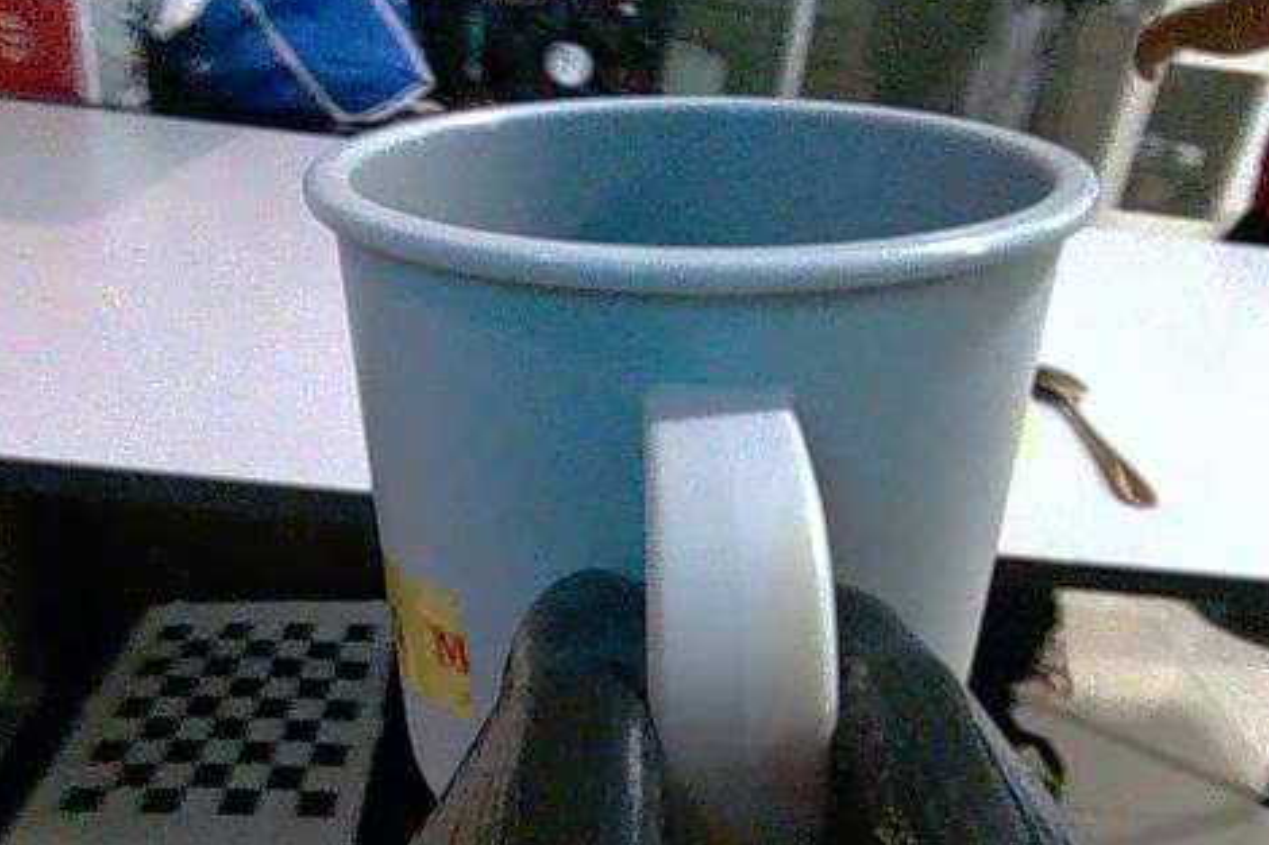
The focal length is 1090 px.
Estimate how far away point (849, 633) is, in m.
0.082
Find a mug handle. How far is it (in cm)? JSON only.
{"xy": [738, 552], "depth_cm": 7.4}
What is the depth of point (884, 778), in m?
0.067
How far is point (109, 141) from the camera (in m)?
0.868
